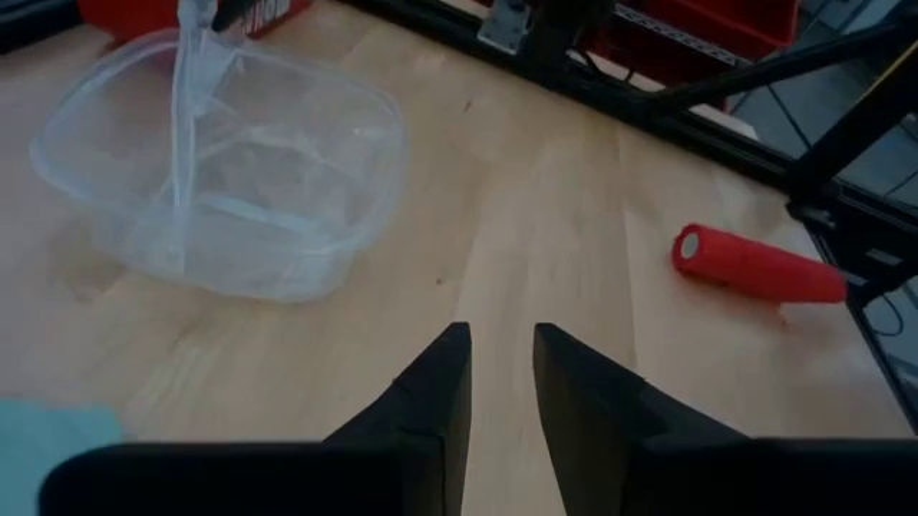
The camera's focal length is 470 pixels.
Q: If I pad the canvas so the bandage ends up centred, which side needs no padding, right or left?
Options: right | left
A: left
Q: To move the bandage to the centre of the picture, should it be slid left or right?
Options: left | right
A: left
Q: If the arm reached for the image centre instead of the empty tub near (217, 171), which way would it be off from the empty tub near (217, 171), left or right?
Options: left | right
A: right
